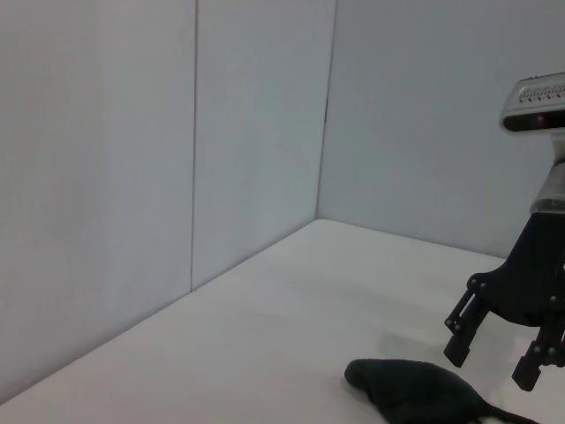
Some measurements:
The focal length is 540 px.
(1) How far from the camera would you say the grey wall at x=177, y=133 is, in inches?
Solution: 23.6
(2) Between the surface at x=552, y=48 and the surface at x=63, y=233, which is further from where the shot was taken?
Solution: surface at x=552, y=48
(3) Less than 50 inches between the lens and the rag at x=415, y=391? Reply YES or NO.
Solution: YES
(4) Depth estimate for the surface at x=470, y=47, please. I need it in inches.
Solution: 32.3
